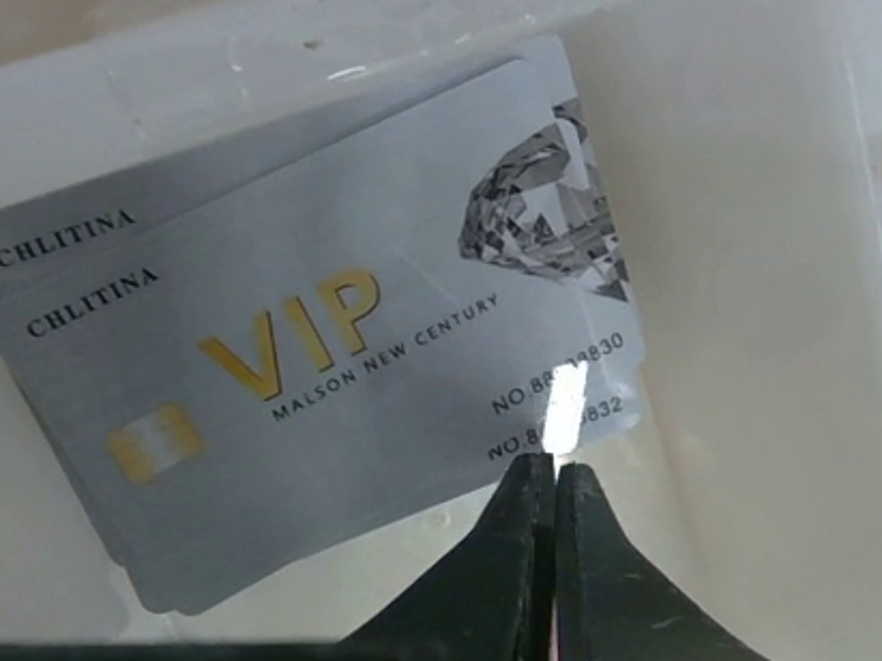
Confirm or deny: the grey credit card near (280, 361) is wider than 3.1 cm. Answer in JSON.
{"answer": true}
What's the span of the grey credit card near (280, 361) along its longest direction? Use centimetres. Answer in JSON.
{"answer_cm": 8.9}
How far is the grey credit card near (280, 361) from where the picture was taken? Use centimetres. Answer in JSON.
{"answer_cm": 13.8}
